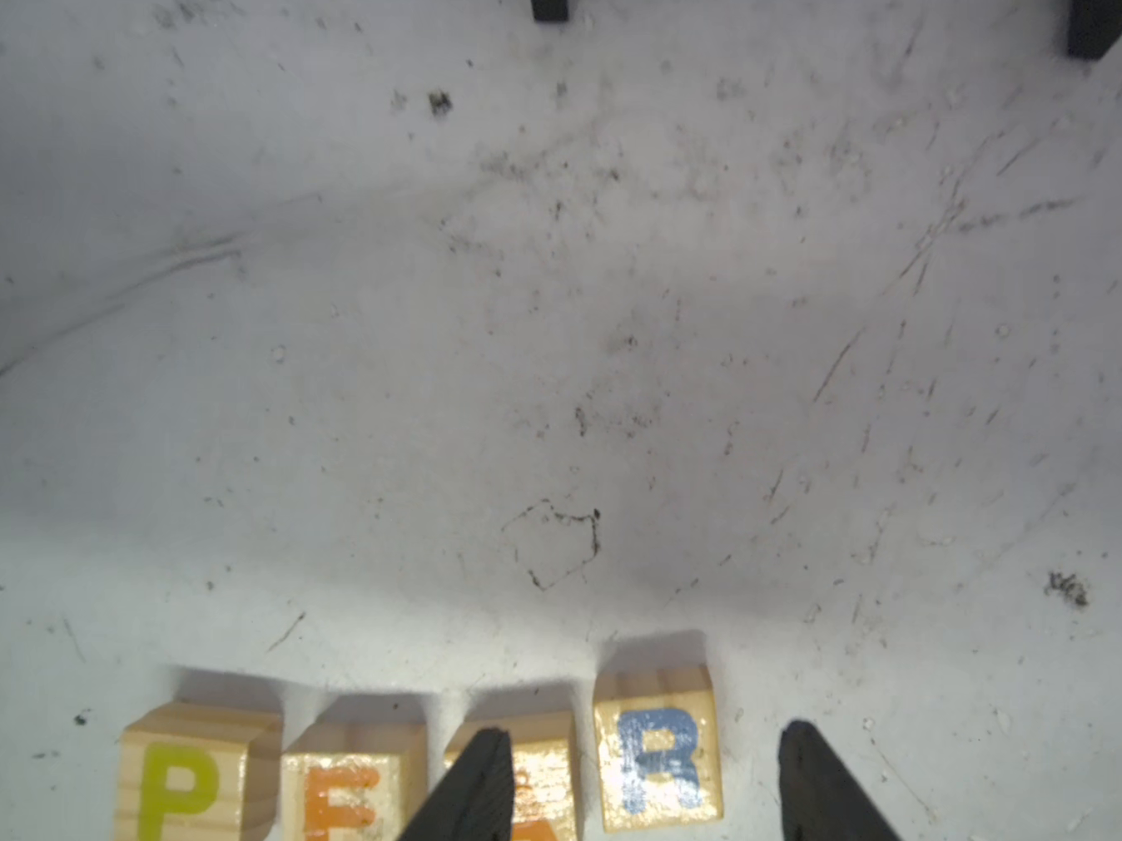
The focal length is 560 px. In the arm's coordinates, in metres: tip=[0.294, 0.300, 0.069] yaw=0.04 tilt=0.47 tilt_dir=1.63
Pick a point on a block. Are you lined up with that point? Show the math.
Block: pixel (197, 755)
Where the gripper would land: (646, 647)
Offset right in the image: about -0.105 m
Offset up in the image: about -0.019 m
Image right, in the arm's axes = (cos(yaw), sin(yaw)) = (cos(0.04), sin(0.04)) = (0.999, 0.040)
Image up, in the arm's axes = (-sin(yaw), cos(yaw)) = (-0.040, 0.999)
Move = offset right * image right + offset up * image up = -0.105 * (0.999, 0.040) + (-0.019) * (-0.040, 0.999) = (-0.104, -0.023) m
Goal = tip + move = (0.294, 0.300) + (-0.104, -0.023) = (0.190, 0.277) m
Distance to move = sqrt((-0.104)^2 + (-0.023)^2) = 0.107 m
Lined up (within 0.02 m)? 0.107 >= 0.02, so no
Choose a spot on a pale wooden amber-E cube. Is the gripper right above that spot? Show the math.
Pale wooden amber-E cube: pixel (353, 790)
Where the gripper would land: (646, 647)
Offset right in the image: about -0.069 m
Offset up in the image: about -0.026 m
Image right, in the arm's axes = (cos(yaw), sin(yaw)) = (cos(0.04), sin(0.04)) = (0.999, 0.040)
Image up, in the arm's axes = (-sin(yaw), cos(yaw)) = (-0.040, 0.999)
Move = offset right * image right + offset up * image up = -0.069 * (0.999, 0.040) + (-0.026) * (-0.040, 0.999) = (-0.068, -0.029) m
Goal = tip + move = (0.294, 0.300) + (-0.068, -0.029) = (0.226, 0.271) m
Distance to move = sqrt((-0.068)^2 + (-0.029)^2) = 0.074 m
Lined up (within 0.02 m)? 0.074 >= 0.02, so no
